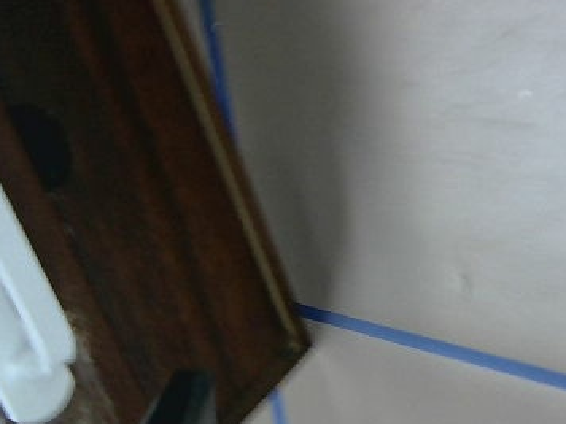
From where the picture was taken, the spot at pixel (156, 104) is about 37.4 cm away.
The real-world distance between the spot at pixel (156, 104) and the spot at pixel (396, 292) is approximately 15.8 cm.
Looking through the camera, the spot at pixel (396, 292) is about 40.0 cm away.
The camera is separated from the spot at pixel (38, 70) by 32.9 cm.
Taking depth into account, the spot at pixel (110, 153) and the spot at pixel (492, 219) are 18.0 cm apart.
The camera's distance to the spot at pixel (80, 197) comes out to 33.9 cm.
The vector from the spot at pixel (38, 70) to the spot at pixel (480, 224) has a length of 20.9 cm.
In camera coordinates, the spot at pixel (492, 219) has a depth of 34.5 cm.
